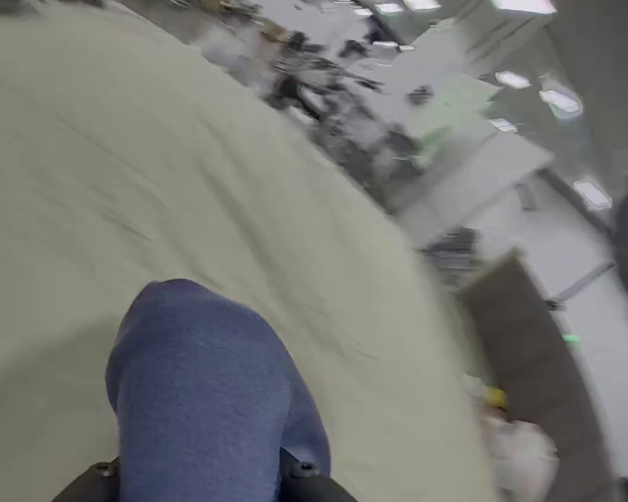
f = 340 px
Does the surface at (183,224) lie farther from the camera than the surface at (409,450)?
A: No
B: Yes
A: No
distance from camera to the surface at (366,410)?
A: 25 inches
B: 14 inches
B: 14 inches
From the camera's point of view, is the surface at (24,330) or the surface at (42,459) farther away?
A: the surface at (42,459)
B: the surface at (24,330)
B: the surface at (24,330)
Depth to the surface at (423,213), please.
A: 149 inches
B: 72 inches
A: 149 inches
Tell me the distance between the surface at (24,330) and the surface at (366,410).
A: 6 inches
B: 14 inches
B: 14 inches
